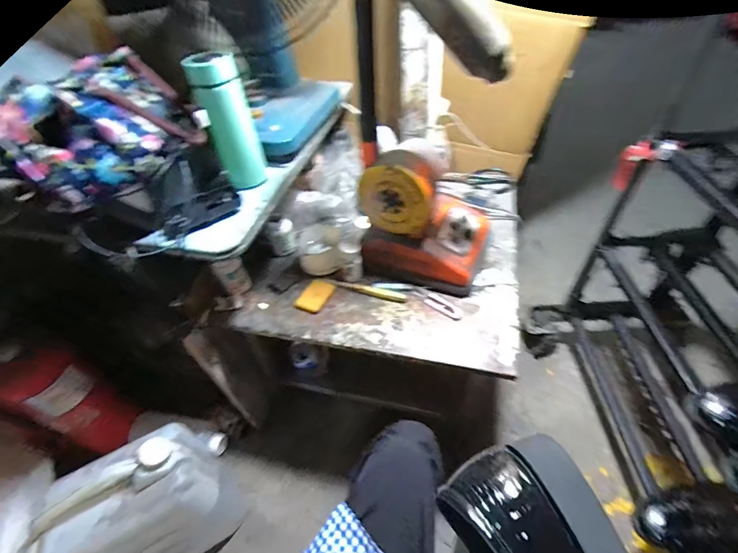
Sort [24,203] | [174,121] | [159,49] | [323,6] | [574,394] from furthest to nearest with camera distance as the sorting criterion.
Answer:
1. [574,394]
2. [159,49]
3. [323,6]
4. [174,121]
5. [24,203]

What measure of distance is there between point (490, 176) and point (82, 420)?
1.092 m

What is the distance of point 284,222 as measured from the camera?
0.743 metres

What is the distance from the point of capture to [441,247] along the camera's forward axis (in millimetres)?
654

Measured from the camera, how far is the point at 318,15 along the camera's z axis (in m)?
0.630

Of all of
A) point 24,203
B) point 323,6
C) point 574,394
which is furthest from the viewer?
point 574,394

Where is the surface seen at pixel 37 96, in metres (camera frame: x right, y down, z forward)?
(-0.420, -0.227, 0.460)

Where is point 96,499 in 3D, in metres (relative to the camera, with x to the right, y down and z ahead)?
(-0.429, 0.351, 0.572)

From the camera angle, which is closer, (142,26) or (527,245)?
(142,26)

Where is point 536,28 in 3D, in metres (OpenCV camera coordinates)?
(0.343, -0.509, 0.745)

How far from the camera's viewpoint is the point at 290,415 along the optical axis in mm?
973

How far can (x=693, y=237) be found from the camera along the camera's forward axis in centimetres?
77.6

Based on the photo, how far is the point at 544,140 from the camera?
1329 millimetres

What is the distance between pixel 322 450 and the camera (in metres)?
0.977

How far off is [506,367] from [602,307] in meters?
0.525

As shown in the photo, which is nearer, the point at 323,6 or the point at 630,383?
the point at 323,6

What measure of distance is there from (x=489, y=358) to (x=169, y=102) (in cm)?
62.6

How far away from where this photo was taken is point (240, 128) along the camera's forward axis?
0.580 metres

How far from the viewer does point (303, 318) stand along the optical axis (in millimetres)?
671

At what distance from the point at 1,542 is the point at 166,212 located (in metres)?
0.688

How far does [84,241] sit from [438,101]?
736 millimetres

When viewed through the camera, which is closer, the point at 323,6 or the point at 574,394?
the point at 323,6

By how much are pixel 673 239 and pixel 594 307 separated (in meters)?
0.236
